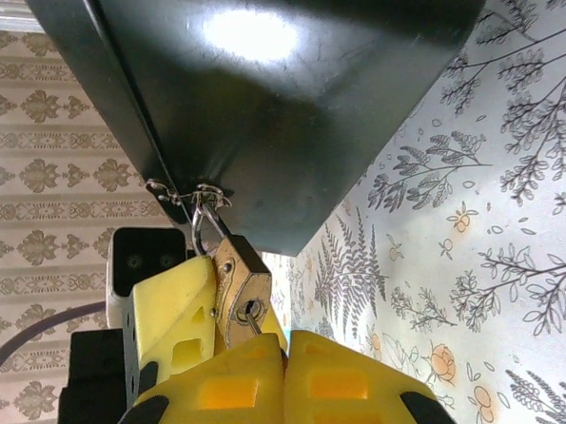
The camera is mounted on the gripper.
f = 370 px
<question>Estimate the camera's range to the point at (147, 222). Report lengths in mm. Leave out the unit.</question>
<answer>755</answer>
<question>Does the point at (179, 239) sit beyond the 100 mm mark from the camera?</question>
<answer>yep</answer>
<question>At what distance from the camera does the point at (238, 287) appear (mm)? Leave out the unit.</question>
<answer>114</answer>
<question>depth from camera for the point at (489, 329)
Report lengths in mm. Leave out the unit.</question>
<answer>149</answer>
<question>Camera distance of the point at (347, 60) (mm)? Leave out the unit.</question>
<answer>89</answer>
